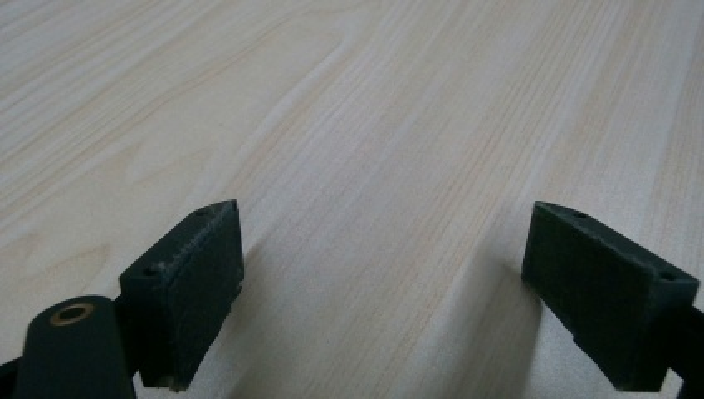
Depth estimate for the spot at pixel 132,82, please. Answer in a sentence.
The spot at pixel 132,82 lies at roughly 5.4 inches from the camera.

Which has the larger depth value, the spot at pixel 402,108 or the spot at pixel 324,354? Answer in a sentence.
Of the spot at pixel 402,108 and the spot at pixel 324,354, the camera is farther from the spot at pixel 402,108.

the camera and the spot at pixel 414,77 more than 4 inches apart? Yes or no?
Yes

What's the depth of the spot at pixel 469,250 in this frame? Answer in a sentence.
From where the picture was taken, the spot at pixel 469,250 is about 4.2 inches away.

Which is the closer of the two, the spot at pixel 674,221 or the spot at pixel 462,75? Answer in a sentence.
Looking at the spot at pixel 674,221 and the spot at pixel 462,75, the camera sits closer to the spot at pixel 674,221.

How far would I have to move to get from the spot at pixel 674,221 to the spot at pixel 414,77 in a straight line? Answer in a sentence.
The 3D distance between the spot at pixel 674,221 and the spot at pixel 414,77 comes to 3.8 inches.

